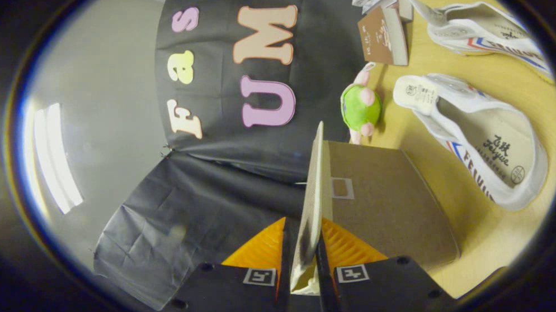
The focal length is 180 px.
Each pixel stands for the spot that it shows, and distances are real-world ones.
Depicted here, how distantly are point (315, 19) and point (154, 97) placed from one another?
145.5cm

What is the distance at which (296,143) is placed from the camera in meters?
1.09

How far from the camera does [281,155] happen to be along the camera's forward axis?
118.2 centimetres

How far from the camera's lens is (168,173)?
1.28 meters

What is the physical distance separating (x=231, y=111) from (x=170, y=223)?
2.956 ft

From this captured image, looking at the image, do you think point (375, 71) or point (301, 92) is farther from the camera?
point (301, 92)

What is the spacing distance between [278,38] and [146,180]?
147.0cm

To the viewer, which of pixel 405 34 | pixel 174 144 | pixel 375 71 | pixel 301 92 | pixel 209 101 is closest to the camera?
pixel 405 34

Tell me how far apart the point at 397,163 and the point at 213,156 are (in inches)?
54.48

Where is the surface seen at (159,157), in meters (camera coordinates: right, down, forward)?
(-1.199, 0.031, 1.564)

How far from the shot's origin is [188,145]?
149.9cm

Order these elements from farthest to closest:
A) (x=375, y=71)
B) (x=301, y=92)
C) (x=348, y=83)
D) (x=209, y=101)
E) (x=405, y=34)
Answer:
1. (x=209, y=101)
2. (x=301, y=92)
3. (x=348, y=83)
4. (x=375, y=71)
5. (x=405, y=34)

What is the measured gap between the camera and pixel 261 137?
1.16m

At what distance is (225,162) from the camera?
1391 millimetres

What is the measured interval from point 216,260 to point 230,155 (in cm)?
85.9

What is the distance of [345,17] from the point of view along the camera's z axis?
534 mm

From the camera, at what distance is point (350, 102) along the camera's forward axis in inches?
16.46

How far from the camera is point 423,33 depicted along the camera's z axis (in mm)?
183

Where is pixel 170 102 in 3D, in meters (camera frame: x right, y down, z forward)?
(-0.902, -0.475, 1.264)

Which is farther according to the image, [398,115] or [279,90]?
[279,90]

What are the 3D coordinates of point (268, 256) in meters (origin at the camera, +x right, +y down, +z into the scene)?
(-0.007, 0.065, 0.089)

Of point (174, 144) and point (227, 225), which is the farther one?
point (174, 144)

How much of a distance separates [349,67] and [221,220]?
3.731ft
